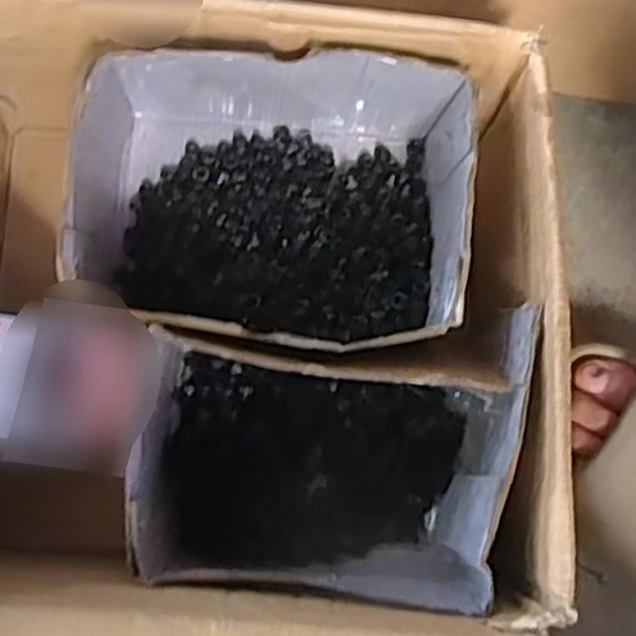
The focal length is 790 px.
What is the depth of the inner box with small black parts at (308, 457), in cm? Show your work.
Edge pixels: (129, 460), (519, 457)
Physical size ~ 20.9 cm
Size in the image = sqrt((519 - 129)**2 + (460 - 457)**2) = 390 px
Distance from the camera = focal length * physical size / size in the image = 790 * 20.9 / 390 = 42.3 cm
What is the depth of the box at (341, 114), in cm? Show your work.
Edge pixels: (65, 200), (472, 200)
Physical size ~ 23.4 cm
Size in the image = 472 - 65 = 407 px
Distance from the camera = focal length * physical size / size in the image = 790 * 23.4 / 407 = 45.4 cm
